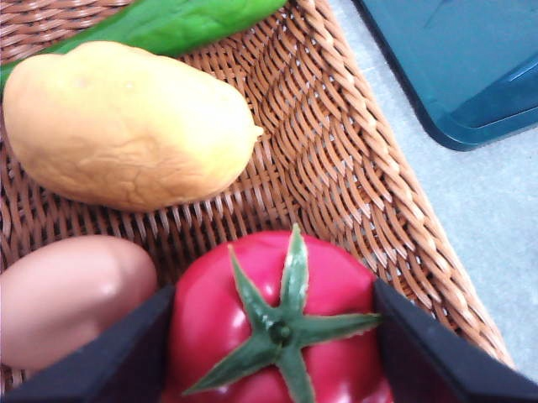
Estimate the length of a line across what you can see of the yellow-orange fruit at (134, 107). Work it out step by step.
Physical span ≈ 6.3 cm
Edge pixels: (108, 206), (149, 52)
Apparent span = √((149 − 108)² + (206 − 52)²) = 159 px
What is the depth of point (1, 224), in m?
0.171
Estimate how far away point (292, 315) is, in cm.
9.1
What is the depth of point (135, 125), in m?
0.137
